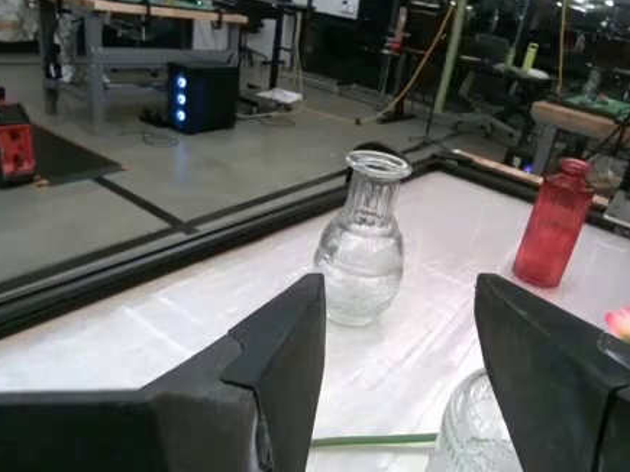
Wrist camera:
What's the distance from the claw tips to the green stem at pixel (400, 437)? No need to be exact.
211 millimetres
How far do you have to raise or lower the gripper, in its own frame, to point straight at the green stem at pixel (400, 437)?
down 169 millimetres
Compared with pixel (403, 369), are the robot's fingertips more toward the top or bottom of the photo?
top
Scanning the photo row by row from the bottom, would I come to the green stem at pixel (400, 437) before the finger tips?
yes
